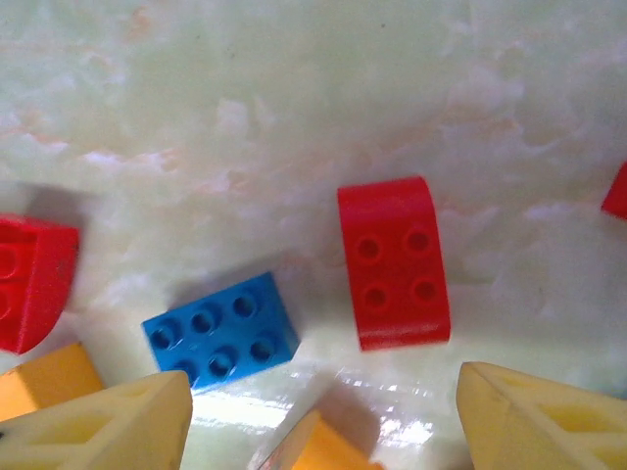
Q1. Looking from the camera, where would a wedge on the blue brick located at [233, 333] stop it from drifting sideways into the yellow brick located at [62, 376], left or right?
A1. left

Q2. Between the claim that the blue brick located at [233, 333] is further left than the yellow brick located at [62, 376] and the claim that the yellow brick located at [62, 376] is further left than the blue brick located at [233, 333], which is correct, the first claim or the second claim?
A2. the second claim

